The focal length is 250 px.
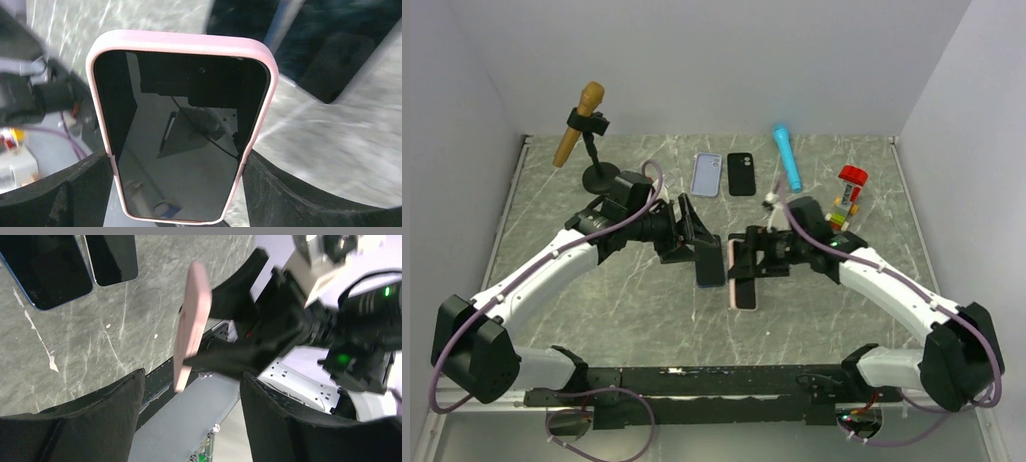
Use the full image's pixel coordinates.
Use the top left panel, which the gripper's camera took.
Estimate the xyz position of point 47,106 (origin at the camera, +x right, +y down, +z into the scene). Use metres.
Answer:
(-0.279, -0.014, 0.441)

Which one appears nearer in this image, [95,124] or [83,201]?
[83,201]

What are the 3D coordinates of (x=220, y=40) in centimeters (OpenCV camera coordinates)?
(0.7, -2.7, 9.5)

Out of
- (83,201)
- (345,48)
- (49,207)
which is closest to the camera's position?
(49,207)

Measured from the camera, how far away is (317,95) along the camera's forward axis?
0.21m

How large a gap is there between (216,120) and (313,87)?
0.13 meters

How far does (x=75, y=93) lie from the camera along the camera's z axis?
1.555 feet

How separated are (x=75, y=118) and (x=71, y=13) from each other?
0.20 m

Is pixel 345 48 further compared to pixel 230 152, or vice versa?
pixel 345 48

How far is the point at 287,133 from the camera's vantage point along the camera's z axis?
241mm

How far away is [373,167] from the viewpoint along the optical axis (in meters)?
0.20

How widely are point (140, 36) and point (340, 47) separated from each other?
0.16m

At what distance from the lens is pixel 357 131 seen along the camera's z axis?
8.08 inches

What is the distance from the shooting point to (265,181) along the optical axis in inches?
3.96

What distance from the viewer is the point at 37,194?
2.89 inches

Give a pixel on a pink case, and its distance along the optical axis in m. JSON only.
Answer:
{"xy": [181, 40], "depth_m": 0.093}

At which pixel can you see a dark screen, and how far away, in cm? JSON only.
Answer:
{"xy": [181, 127], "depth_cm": 11.9}

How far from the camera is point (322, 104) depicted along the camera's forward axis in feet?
0.71

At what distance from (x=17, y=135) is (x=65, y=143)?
335 millimetres
